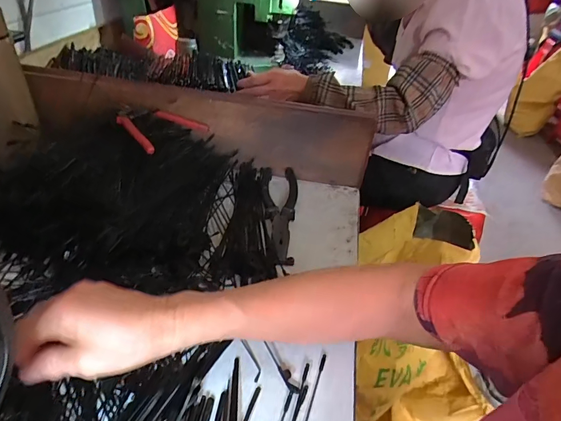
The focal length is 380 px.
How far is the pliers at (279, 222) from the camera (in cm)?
52.4
